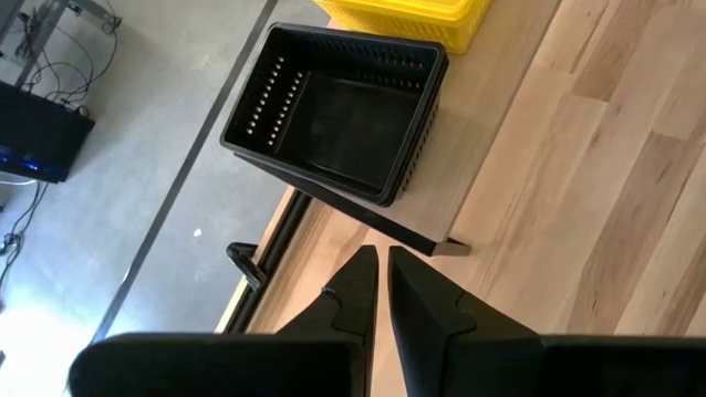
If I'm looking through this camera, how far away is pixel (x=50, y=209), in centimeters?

~230.0 cm

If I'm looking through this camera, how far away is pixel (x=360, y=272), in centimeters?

~8.4 cm

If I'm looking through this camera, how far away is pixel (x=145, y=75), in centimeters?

~220.4 cm

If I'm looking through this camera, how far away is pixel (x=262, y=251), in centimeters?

~49.8 cm

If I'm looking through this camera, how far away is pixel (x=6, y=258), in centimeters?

~236.7 cm

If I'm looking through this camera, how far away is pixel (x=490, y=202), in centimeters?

~40.3 cm

